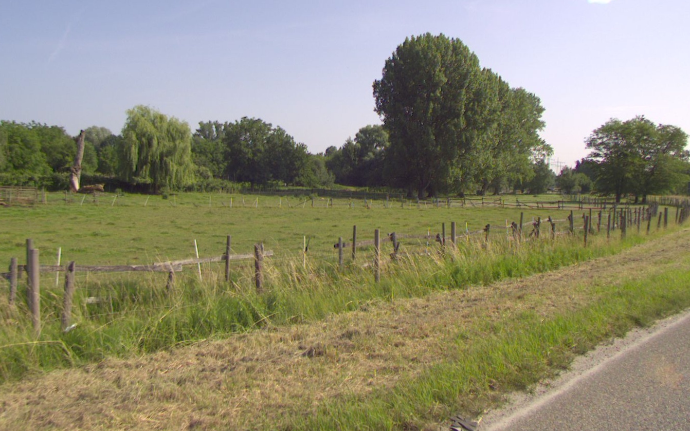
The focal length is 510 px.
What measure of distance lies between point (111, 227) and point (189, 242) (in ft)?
36.5

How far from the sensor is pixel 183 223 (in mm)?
37593

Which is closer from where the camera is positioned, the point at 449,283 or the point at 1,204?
the point at 449,283

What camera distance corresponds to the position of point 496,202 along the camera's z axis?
80353mm

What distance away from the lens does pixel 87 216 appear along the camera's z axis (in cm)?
3892

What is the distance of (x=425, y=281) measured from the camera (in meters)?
10.8

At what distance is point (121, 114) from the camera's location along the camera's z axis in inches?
2734

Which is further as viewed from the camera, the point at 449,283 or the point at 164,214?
the point at 164,214

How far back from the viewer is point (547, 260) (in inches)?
584

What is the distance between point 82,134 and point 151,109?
11298mm

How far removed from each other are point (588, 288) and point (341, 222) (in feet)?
114

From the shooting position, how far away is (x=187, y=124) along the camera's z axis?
75.9m

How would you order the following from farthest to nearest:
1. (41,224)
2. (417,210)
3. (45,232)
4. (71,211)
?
1. (417,210)
2. (71,211)
3. (41,224)
4. (45,232)

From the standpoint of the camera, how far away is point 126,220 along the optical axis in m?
37.5

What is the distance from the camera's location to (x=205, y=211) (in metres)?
48.8

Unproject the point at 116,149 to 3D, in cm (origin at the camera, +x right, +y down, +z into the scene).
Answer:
(-3382, -935, 7199)

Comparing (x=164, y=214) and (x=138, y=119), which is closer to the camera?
(x=164, y=214)

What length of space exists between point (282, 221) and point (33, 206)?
2316 cm

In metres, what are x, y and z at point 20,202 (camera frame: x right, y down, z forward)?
(-31.13, -1.11, 45.79)

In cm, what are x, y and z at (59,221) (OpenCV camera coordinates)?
(-2055, 44, 3478)

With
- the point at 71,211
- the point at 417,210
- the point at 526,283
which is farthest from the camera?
the point at 417,210

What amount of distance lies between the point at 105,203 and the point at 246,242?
110 feet

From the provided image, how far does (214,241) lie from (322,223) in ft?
51.5
